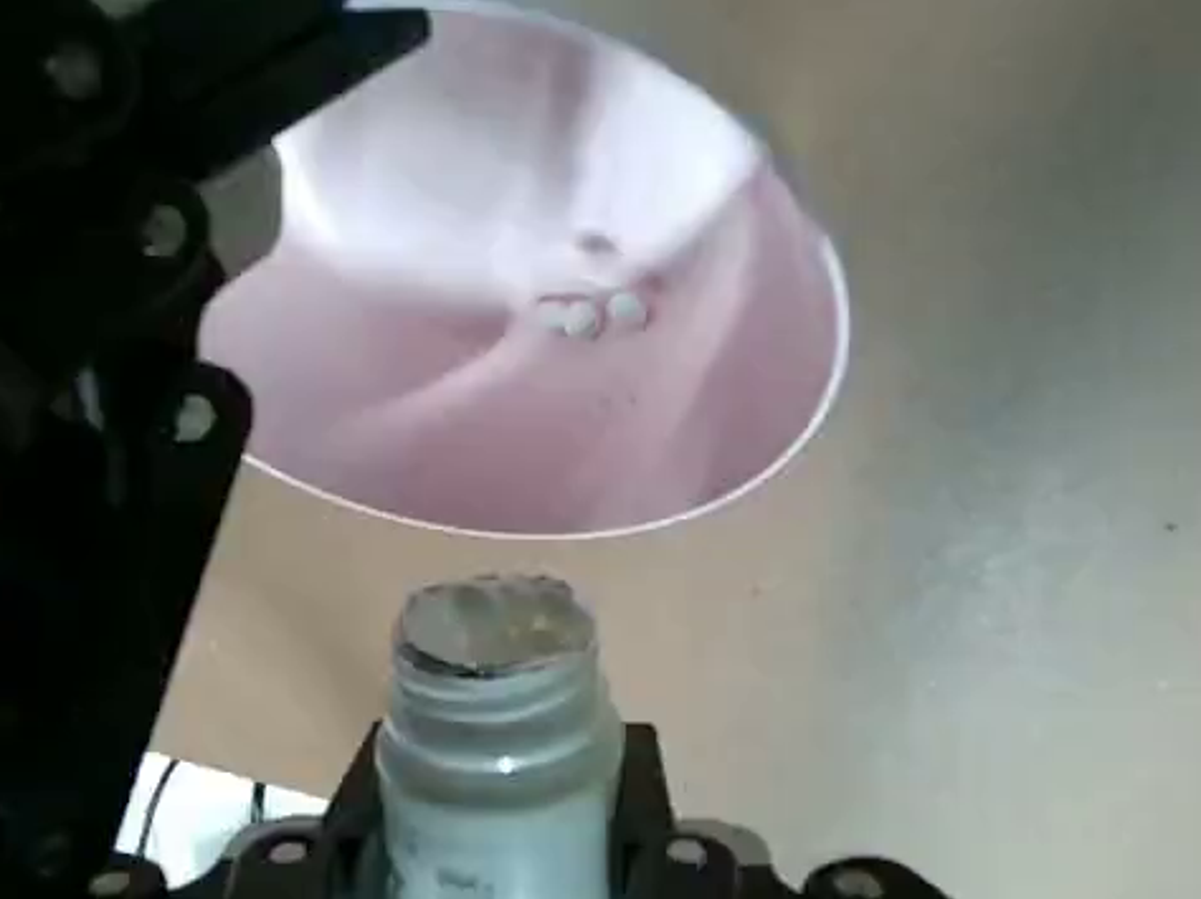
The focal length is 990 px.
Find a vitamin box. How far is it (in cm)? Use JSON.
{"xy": [500, 806], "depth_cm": 11.6}
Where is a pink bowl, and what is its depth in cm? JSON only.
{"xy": [528, 284], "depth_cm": 22.3}
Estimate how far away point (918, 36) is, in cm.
25.2
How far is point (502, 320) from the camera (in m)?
0.229
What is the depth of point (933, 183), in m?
0.273
